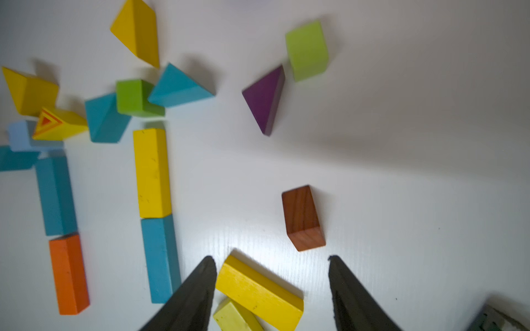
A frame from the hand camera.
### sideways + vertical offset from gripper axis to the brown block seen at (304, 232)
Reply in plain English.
You'd move 3.1 centimeters right and 3.8 centimeters down.

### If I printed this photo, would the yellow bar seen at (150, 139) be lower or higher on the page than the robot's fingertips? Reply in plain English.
In the photo, the yellow bar seen at (150, 139) appears higher than the robot's fingertips.

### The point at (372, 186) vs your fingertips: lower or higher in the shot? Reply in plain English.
The point at (372, 186) is higher in the shot.

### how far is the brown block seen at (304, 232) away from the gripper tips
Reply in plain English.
roughly 7.8 centimeters

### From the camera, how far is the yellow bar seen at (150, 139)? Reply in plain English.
Close to 20.0 centimeters.

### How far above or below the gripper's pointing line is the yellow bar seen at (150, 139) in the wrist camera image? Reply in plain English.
It's 1.9 centimeters up.

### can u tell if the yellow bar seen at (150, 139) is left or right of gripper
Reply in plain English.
Left!

